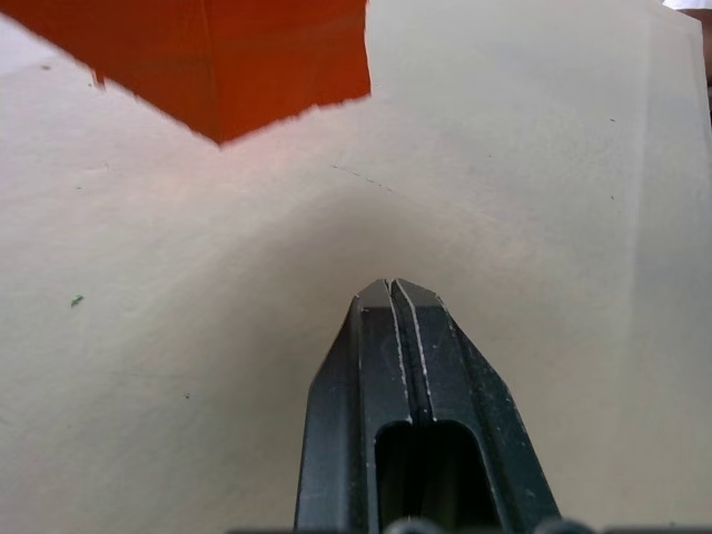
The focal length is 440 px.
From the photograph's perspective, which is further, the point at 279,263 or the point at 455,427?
the point at 279,263

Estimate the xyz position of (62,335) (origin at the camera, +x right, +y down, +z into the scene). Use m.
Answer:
(-0.083, 0.020, 0.123)

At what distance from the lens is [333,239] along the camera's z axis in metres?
0.166

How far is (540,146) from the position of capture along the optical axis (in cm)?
24.3

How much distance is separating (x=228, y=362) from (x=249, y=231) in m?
0.051

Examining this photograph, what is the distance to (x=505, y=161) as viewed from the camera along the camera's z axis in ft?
0.739

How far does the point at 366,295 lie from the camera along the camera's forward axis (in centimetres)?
8.1

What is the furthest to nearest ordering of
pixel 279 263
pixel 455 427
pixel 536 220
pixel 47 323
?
pixel 536 220 > pixel 279 263 > pixel 47 323 > pixel 455 427

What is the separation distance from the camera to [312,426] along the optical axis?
0.063m

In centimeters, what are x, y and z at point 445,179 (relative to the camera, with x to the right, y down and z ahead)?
(4.1, -4.0, 20.4)

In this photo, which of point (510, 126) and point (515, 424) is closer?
point (515, 424)

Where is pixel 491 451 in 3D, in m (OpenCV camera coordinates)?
(0.018, 0.025, 0.058)

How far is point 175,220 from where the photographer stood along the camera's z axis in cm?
15.5

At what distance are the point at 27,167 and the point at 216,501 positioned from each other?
0.444ft

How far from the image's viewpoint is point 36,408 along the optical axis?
110 mm

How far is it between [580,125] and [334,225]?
19.2 cm

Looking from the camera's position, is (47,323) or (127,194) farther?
(127,194)

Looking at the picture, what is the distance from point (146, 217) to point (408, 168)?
0.370ft

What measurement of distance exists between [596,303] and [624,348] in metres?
0.021

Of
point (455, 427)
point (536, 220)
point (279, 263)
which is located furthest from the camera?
point (536, 220)

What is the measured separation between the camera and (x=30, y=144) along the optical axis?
0.536 ft

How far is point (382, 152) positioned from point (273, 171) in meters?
0.053

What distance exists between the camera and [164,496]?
10.5 cm
